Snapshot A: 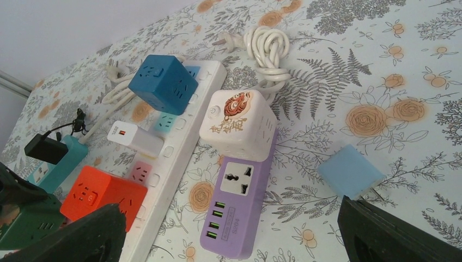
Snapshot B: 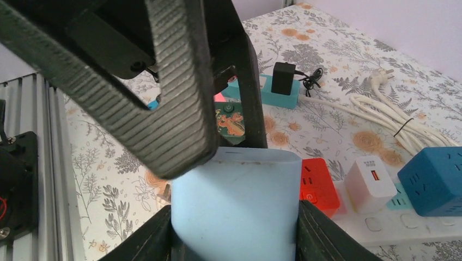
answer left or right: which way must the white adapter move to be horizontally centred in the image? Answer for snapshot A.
Right.
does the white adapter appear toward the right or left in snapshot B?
Right.
